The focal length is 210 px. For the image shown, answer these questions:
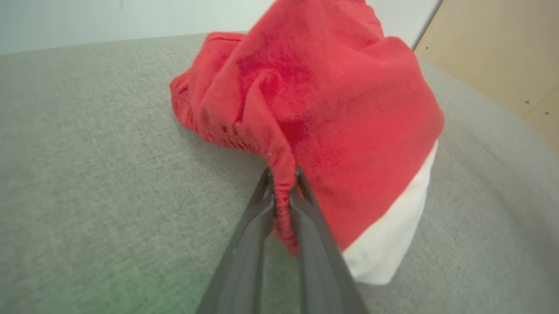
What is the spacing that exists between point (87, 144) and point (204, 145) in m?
0.059

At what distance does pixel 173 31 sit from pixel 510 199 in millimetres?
549

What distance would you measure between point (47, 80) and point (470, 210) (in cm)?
32.4

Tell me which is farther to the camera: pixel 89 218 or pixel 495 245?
pixel 495 245

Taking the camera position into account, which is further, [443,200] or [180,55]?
[180,55]

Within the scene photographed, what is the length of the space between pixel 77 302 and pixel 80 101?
119 millimetres

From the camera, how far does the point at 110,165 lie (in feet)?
0.341

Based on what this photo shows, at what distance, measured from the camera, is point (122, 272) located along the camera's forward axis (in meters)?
0.078

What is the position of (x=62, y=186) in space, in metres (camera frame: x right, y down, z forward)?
(-0.097, 0.009, 0.091)

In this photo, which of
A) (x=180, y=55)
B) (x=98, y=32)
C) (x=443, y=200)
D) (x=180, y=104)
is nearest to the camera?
(x=180, y=104)

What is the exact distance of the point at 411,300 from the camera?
0.104 m

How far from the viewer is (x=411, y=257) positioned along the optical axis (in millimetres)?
120

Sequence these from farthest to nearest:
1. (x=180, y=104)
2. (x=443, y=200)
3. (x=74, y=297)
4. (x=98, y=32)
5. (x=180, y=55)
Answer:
(x=98, y=32) > (x=180, y=55) > (x=443, y=200) > (x=180, y=104) > (x=74, y=297)

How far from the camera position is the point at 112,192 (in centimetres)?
9.6

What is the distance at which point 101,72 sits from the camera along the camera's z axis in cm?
15.3

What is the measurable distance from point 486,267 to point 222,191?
0.580 ft

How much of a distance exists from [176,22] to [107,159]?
1.308 feet

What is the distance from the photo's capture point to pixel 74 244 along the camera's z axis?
0.259 ft

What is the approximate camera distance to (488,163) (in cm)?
22.3

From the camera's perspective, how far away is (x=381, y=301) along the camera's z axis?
0.100m

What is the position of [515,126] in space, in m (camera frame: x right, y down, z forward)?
(0.387, -0.065, 0.326)

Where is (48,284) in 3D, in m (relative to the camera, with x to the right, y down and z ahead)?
(-0.082, 0.042, 0.069)
